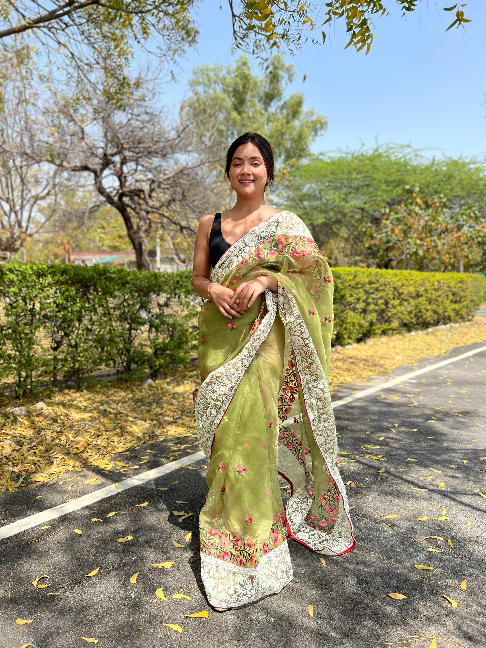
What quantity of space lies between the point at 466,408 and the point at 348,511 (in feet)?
12.4

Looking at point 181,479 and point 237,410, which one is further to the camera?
point 181,479

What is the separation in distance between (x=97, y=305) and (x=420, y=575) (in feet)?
15.0

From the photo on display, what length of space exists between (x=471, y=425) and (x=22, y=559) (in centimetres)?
460

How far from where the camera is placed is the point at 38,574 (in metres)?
2.48

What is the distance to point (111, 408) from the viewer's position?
17.3 ft

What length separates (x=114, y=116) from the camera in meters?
11.0

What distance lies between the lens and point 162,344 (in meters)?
6.37

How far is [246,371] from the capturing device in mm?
2541

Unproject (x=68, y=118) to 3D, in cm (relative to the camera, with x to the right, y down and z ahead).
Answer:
(-418, -491, 1086)

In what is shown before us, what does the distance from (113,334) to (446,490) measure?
13.5ft

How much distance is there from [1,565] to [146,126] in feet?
35.6

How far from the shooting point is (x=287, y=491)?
3.44 m

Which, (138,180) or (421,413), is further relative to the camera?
(138,180)

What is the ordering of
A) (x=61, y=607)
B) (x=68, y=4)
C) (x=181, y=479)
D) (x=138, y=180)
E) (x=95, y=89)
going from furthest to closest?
(x=138, y=180) → (x=95, y=89) → (x=68, y=4) → (x=181, y=479) → (x=61, y=607)

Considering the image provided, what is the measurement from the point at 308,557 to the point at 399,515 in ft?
2.77

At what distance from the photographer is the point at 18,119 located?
1440cm

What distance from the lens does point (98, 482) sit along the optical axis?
362 centimetres

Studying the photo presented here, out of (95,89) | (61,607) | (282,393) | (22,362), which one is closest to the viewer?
(61,607)

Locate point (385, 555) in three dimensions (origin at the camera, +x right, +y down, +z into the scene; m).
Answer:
(0.85, 1.38, 2.72)

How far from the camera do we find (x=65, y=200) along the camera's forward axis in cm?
2658

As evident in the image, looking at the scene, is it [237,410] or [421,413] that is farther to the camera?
[421,413]

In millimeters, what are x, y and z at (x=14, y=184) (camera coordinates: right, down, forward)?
(-10993, -6684, 21812)
